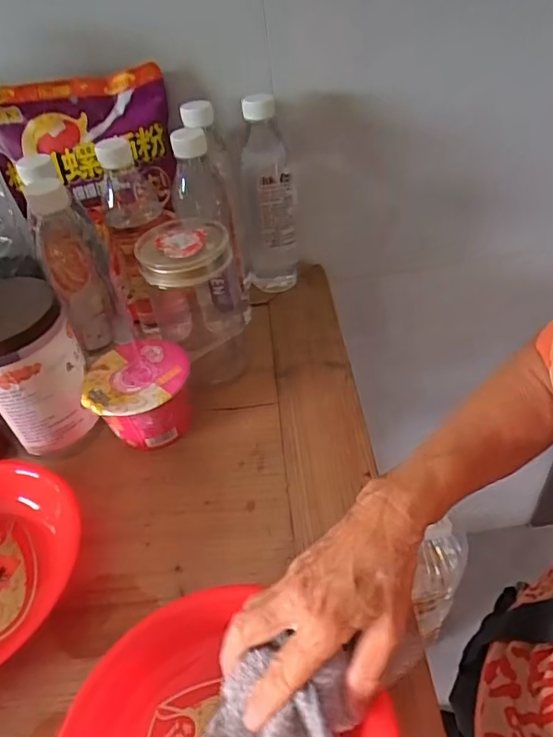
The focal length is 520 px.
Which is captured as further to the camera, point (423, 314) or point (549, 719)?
point (423, 314)

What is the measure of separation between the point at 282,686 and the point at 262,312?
1.388 ft

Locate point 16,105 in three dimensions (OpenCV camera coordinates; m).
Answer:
(-0.264, -0.267, 0.533)

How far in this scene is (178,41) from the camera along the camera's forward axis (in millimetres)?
449

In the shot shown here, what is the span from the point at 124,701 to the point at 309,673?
119 millimetres

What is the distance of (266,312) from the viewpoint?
635 mm

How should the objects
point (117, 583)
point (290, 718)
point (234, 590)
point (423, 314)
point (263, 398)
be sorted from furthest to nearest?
point (423, 314)
point (263, 398)
point (117, 583)
point (234, 590)
point (290, 718)

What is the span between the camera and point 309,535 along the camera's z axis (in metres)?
0.426

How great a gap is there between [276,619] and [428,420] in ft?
2.482

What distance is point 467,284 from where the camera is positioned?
2.648 ft

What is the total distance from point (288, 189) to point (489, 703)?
52.1 cm

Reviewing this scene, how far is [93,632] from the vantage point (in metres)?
0.389

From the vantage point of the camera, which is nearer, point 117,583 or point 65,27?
point 117,583

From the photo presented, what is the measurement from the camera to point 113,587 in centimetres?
41.3

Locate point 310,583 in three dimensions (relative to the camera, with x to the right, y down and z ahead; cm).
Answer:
(2.0, 12.5, 30.4)

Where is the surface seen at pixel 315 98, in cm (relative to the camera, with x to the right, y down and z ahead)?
(4.1, -28.3, 54.9)

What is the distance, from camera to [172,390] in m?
0.473

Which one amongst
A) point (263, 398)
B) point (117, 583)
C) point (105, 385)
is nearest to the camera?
point (117, 583)

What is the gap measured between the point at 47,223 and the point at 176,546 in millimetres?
291

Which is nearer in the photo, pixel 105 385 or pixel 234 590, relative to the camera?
pixel 234 590

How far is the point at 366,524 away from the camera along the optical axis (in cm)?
30.9

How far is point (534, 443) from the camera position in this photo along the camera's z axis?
1.152 feet

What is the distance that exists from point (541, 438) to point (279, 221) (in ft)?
1.323
